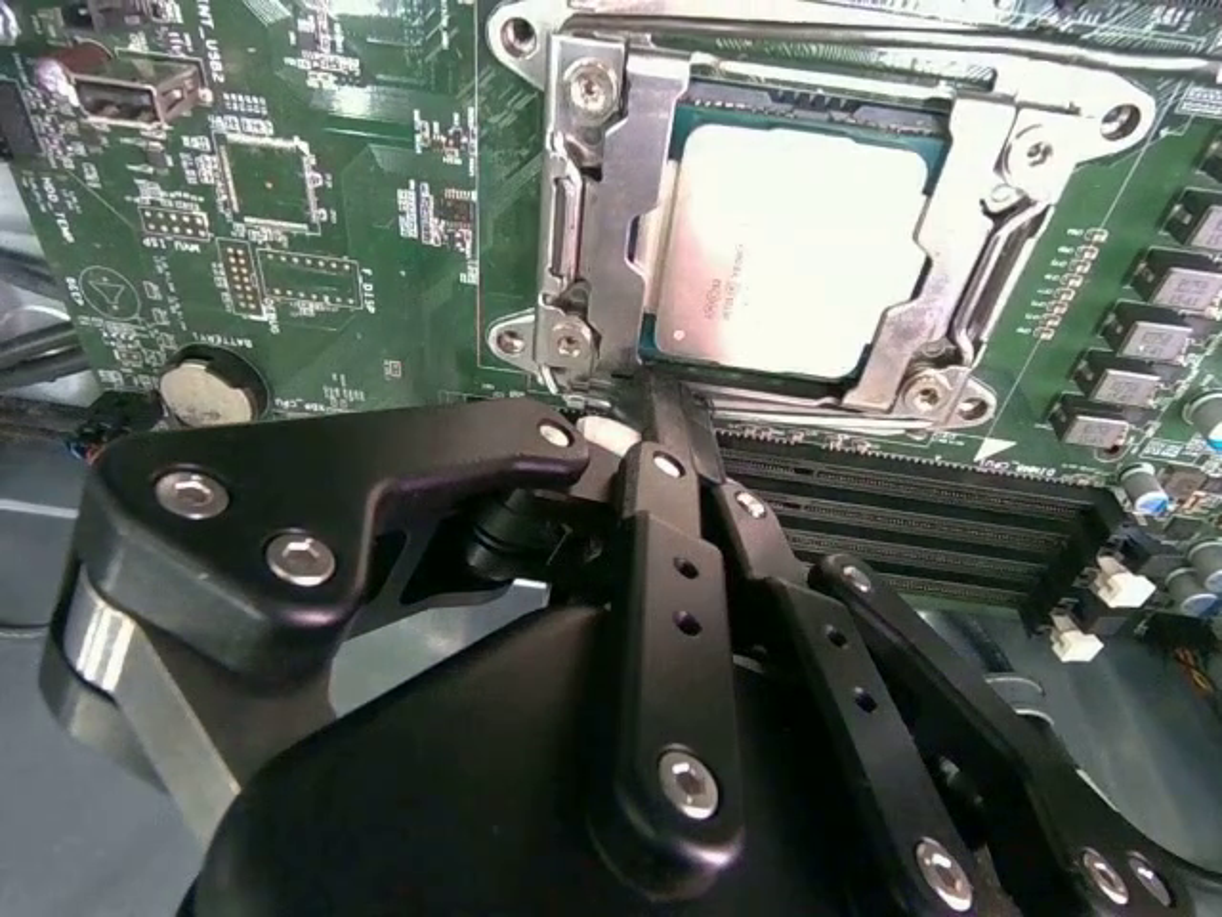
Using depth, how far is the cpu @ column 793, row 220 from the green motherboard @ column 306, row 191? -> 8.8 cm or so.
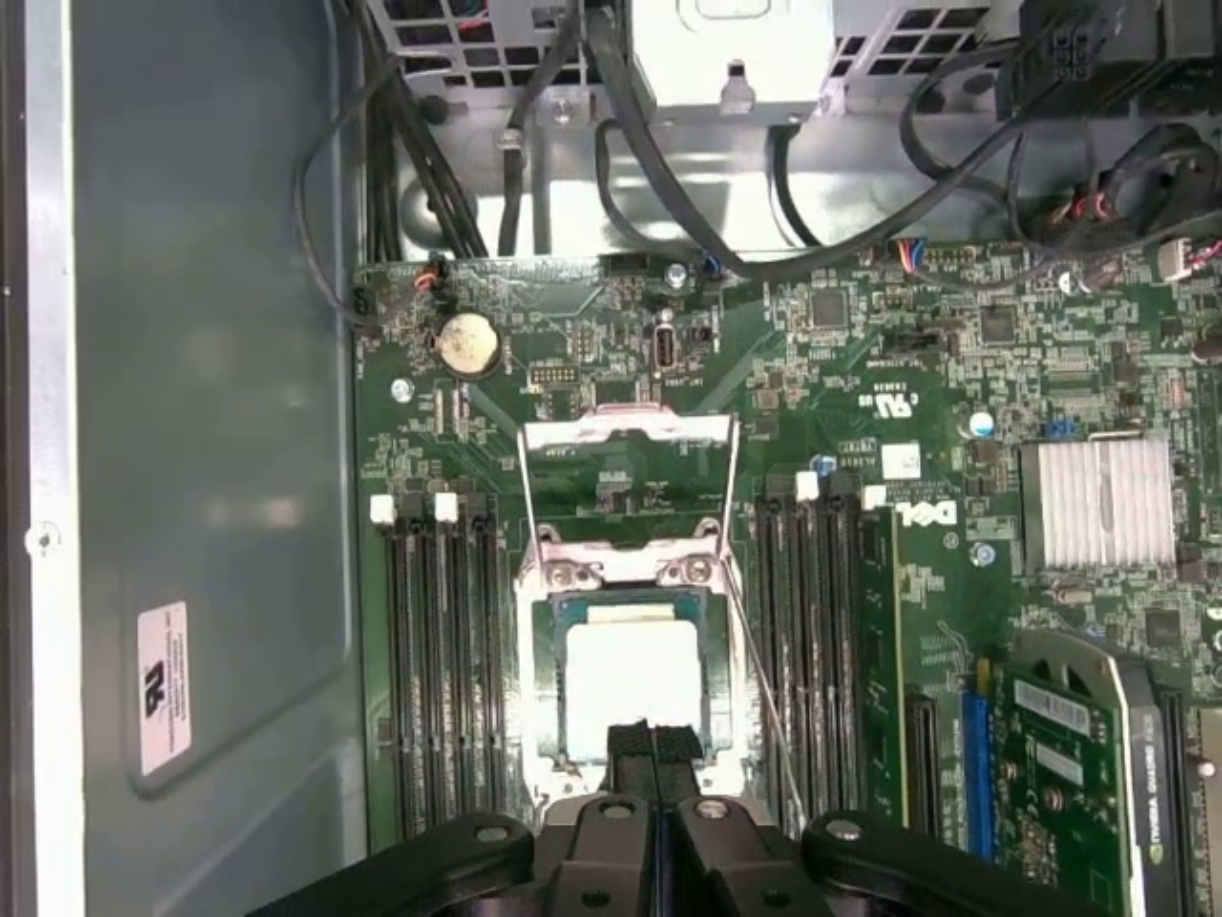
Using depth, how far is the heatsink @ column 1093, row 501 from the green motherboard @ column 917, row 344? -> 7.8 cm or so.
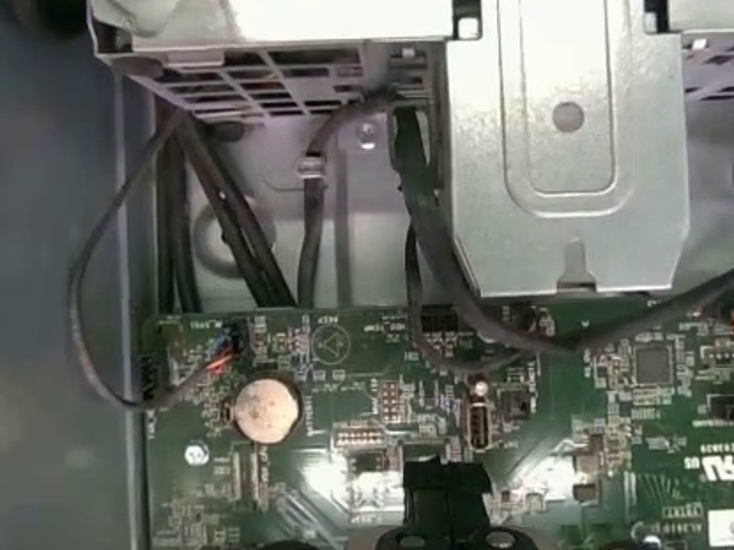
Using depth, how far is the metal drive cage @ column 565, row 55 from the round coin battery @ column 266, row 405? -> 14.1 cm or so.
